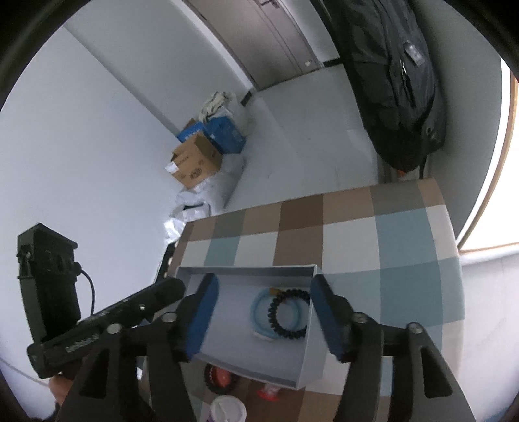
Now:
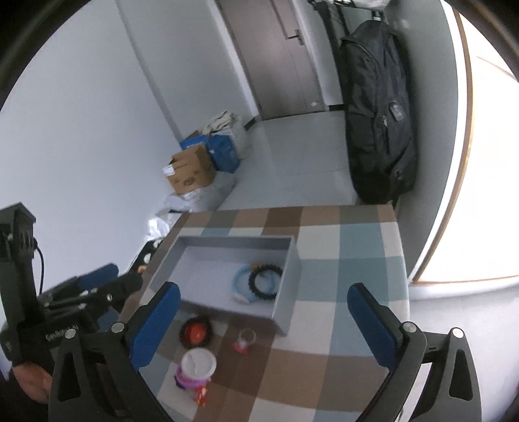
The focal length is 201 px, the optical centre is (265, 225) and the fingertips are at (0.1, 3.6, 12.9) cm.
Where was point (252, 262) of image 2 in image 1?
[271, 285]
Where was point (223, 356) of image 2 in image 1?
[252, 405]
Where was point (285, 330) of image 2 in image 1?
[318, 377]
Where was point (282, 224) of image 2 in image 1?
[300, 224]
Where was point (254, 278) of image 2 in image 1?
[275, 311]
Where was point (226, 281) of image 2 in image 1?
[243, 312]
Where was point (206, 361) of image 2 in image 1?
[236, 411]
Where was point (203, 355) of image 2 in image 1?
[232, 404]
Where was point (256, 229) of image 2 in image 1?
[269, 237]
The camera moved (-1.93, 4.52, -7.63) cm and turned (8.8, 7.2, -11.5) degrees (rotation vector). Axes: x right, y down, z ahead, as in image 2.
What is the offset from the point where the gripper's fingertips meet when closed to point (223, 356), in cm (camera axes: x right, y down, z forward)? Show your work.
In image 1: (252, 405)
Lens distortion: too large to triangulate
Depth ~ 19.7 cm
Right of the camera ~ -5.0 cm
Down from the camera ~ 15.5 cm
Offset = (right, down, depth) - fingertips = (-5.0, 15.5, 19.7) - (0.1, 3.6, 12.9) = (-5.1, 11.9, 6.8) cm
Between the fingers? no
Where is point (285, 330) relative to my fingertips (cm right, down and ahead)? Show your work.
In image 1: (318, 377)
Lens distortion: too large to triangulate
Depth ~ 19.1 cm
Right of the camera ~ 2.1 cm
Down from the camera ~ 11.1 cm
Offset = (right, down, depth) - fingertips = (2.1, 11.1, 19.1) - (0.1, 3.6, 12.9) = (2.0, 7.5, 6.2) cm
Between the fingers? no
